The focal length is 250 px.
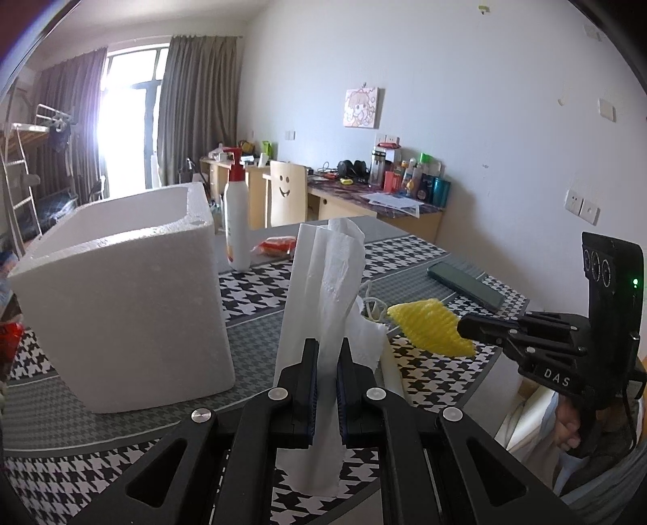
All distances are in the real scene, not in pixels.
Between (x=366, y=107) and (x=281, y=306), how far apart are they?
1590 millimetres

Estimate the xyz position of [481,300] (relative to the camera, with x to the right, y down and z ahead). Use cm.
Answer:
(27.9, 3.4, 38.3)

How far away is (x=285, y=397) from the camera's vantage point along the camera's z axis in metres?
0.072

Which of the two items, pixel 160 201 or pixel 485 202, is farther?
pixel 485 202

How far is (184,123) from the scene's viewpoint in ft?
8.375

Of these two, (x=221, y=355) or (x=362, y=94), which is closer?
(x=221, y=355)

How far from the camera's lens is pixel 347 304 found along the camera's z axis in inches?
4.00

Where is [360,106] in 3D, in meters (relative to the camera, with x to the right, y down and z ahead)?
(0.239, -1.182, 1.367)

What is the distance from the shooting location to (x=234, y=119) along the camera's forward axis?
296.3 centimetres

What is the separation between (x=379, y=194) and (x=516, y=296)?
855 mm

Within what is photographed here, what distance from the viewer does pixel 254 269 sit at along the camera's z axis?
16.22 inches

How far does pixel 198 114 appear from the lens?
260.6 cm

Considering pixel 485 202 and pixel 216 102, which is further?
pixel 216 102

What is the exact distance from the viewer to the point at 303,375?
8.3cm

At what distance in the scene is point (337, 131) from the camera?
1.623m

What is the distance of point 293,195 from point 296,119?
4.266 ft

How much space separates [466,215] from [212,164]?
2.650m

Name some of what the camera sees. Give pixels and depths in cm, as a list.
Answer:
- foam box (121, 299): 11.8 cm
